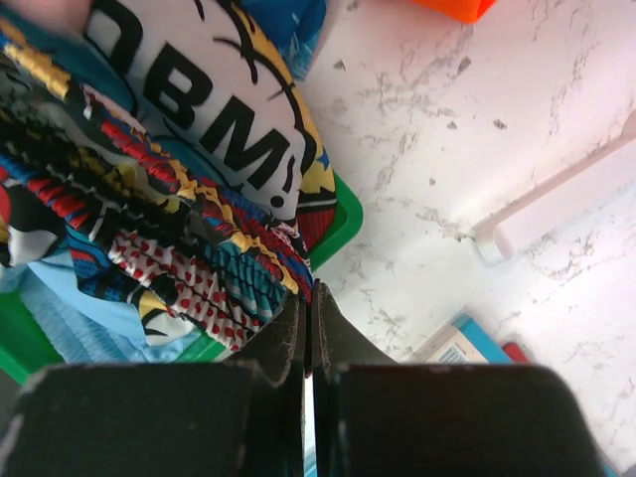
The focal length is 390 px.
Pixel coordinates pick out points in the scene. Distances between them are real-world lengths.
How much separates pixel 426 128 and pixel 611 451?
0.354 metres

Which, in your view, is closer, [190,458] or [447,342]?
[190,458]

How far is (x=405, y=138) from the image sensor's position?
1.029ft

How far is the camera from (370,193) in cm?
31.7

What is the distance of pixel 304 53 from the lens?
28.7cm

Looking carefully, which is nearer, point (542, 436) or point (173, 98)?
point (542, 436)

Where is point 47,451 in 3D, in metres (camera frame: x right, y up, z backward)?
(-0.021, -0.017, -0.030)

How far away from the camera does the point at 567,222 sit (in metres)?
0.335

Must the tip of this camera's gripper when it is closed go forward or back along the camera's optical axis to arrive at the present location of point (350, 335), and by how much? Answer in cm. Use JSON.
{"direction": "back", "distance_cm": 5.4}

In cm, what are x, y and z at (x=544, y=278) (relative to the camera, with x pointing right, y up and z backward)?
(20.1, -3.5, -33.9)

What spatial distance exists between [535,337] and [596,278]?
0.249ft

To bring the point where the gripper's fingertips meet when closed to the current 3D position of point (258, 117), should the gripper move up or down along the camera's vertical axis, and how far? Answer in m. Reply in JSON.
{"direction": "up", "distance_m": 0.085}

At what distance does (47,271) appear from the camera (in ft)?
0.828

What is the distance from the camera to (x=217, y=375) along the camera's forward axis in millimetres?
35

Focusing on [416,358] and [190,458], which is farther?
[416,358]

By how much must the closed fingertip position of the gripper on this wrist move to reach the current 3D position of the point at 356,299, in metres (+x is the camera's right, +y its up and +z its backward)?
(0.036, -0.030, -0.178)

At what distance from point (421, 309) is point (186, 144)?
234 millimetres

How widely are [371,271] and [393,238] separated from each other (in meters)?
0.033

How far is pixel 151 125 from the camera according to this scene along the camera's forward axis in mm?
189

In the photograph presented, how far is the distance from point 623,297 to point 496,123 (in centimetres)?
19.9

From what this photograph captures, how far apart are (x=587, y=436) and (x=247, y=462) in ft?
0.098

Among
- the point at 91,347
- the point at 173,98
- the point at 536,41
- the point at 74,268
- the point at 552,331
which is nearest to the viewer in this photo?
the point at 173,98

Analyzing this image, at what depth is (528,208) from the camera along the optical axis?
0.314m

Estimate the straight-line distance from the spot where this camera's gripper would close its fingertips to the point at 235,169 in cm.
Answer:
9.1

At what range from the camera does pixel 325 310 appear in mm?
114

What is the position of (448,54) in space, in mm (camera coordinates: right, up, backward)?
(106, 148, -308)

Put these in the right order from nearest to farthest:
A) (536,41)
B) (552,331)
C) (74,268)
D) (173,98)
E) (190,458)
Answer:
(190,458)
(173,98)
(74,268)
(536,41)
(552,331)
